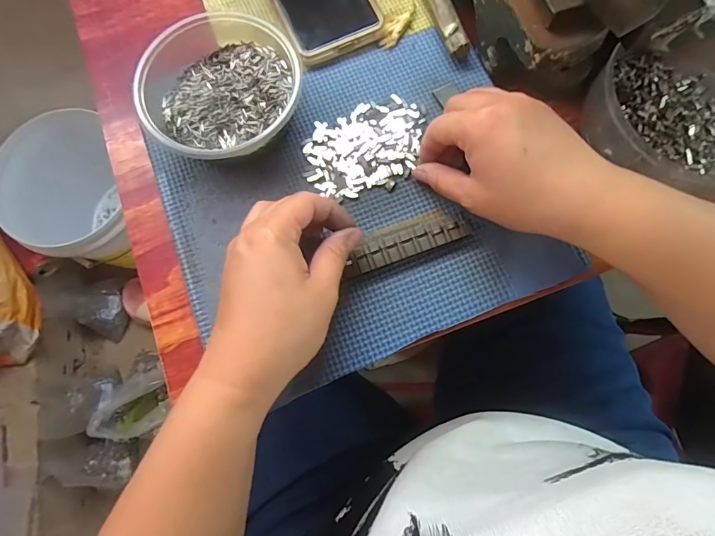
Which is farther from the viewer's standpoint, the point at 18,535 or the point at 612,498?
the point at 18,535

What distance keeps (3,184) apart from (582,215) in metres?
0.931

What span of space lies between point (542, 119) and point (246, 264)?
0.184m

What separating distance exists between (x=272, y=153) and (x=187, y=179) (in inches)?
2.68

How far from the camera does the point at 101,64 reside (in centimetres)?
36.3

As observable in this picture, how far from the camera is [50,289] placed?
855 mm

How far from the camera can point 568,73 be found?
12.89 inches

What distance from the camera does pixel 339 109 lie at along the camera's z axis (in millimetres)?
333

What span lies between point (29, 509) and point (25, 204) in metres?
0.544

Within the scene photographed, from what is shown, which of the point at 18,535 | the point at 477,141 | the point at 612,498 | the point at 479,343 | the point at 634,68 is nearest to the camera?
the point at 612,498

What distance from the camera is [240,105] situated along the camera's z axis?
0.995ft

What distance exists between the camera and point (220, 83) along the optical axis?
312mm

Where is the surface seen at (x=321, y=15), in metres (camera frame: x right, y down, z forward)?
(-0.030, -0.207, 0.342)

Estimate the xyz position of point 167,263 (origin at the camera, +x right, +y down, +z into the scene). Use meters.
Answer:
(-0.145, -0.004, 0.322)

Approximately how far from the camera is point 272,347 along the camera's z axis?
0.695ft

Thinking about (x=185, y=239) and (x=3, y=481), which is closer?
(x=185, y=239)

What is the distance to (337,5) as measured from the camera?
0.343 meters

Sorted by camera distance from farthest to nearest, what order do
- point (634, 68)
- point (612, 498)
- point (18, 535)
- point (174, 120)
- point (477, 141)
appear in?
point (18, 535)
point (634, 68)
point (174, 120)
point (477, 141)
point (612, 498)

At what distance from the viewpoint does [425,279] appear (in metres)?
0.299

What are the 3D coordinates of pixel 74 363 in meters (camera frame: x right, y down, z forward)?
(-0.609, 0.205, 0.912)

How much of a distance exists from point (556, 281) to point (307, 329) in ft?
0.625

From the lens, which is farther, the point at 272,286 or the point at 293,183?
the point at 293,183

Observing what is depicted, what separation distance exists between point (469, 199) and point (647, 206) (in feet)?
0.314
